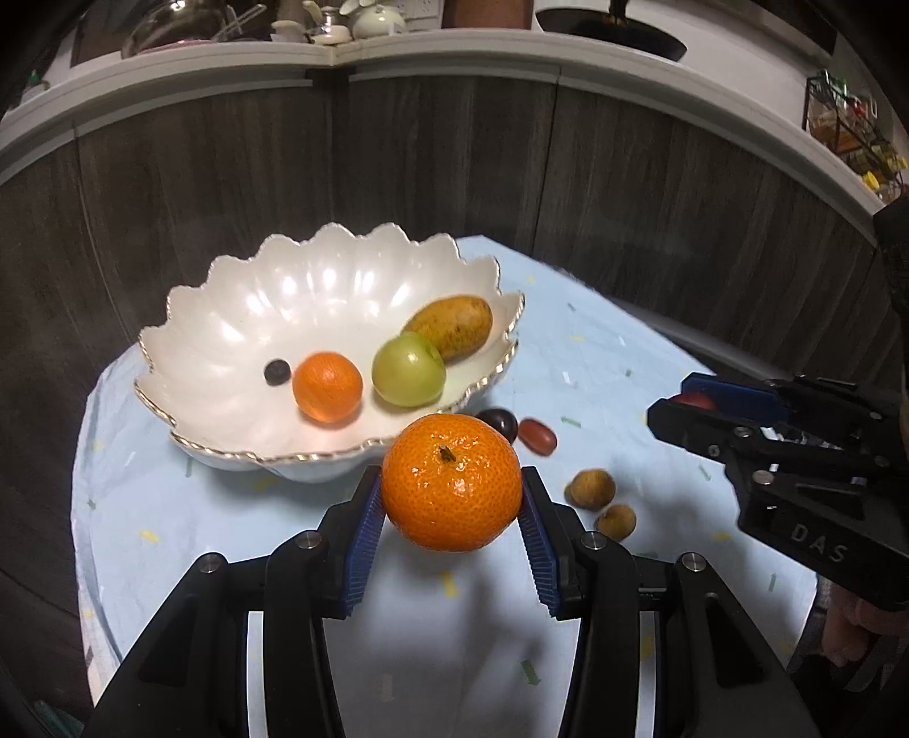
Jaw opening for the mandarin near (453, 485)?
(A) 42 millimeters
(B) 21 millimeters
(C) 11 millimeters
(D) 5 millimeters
A
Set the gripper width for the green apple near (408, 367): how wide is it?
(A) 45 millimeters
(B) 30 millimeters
A
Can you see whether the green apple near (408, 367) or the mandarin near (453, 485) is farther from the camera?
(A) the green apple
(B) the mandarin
A
